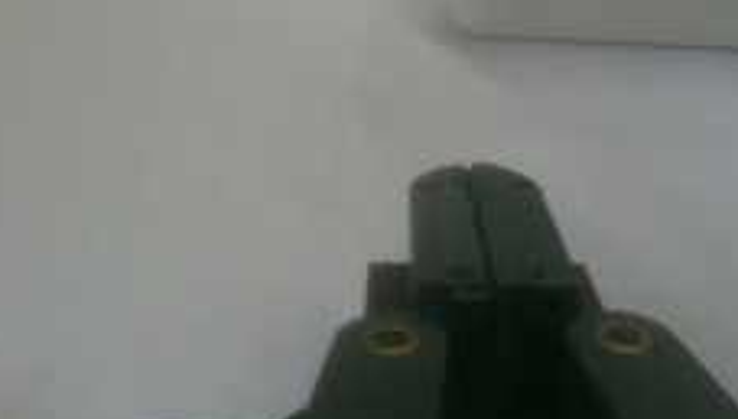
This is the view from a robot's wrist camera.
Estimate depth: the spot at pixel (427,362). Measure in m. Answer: It's roughly 0.07 metres from the lens.
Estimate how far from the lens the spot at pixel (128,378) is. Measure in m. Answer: Its depth is about 0.15 metres.
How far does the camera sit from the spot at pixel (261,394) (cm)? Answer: 15 centimetres, roughly.
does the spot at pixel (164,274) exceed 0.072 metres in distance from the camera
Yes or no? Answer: yes
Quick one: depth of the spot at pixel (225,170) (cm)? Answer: Maybe 18 centimetres.
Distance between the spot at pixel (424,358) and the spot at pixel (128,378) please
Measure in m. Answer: About 0.10 metres.
